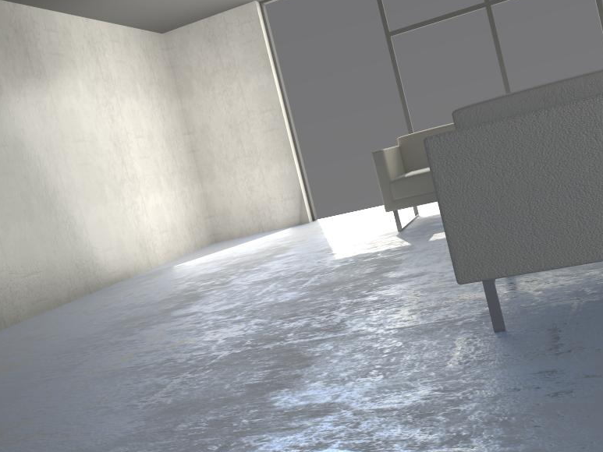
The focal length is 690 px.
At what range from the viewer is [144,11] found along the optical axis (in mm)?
6769

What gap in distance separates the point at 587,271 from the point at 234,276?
8.61ft

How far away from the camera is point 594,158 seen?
1.86 meters

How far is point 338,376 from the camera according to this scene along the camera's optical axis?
77.4 inches

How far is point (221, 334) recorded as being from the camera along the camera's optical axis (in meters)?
2.89

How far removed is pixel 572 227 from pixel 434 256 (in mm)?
1645

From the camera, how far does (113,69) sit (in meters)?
6.76

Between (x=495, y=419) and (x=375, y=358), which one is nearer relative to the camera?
(x=495, y=419)

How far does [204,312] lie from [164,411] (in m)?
1.50

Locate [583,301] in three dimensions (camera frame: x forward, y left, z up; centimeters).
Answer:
(213, -85, -23)

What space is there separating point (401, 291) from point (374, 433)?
55.6 inches

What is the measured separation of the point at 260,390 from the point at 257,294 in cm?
170

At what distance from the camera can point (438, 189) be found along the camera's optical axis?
1999 millimetres

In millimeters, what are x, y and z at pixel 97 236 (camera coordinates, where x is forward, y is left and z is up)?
(6012, 1789, -93)

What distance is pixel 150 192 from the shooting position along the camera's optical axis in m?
6.97

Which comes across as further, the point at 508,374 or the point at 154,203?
the point at 154,203

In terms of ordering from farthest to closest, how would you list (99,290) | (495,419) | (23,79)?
1. (99,290)
2. (23,79)
3. (495,419)

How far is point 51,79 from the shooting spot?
229 inches

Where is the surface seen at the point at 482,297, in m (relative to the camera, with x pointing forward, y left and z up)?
(2.47, -0.64, -0.25)

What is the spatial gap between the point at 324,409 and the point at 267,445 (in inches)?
7.9

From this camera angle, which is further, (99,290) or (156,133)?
(156,133)

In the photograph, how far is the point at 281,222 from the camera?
7747 mm

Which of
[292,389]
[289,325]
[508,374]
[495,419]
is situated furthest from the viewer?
[289,325]
